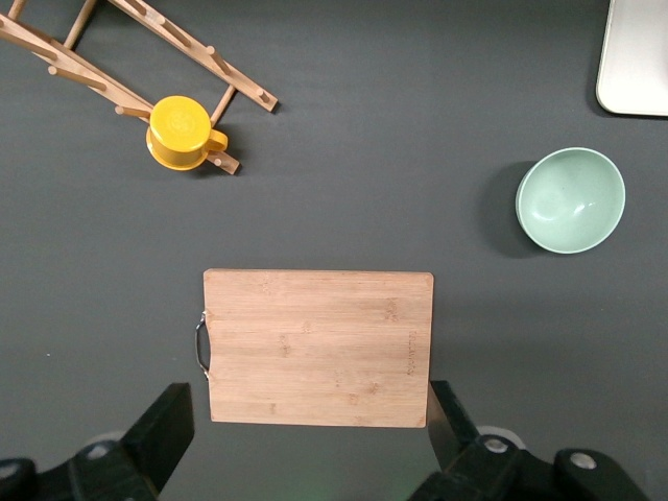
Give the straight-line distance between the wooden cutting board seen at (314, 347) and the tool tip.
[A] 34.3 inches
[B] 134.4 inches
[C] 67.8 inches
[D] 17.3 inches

D

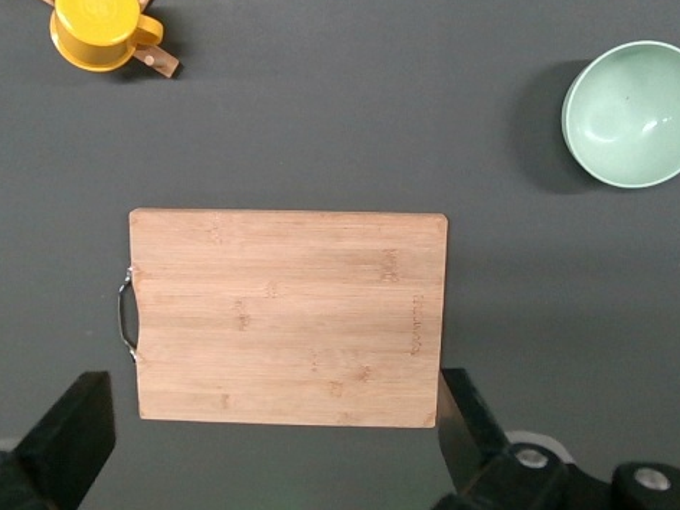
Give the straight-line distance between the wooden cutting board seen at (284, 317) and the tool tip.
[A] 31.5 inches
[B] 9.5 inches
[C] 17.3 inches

C

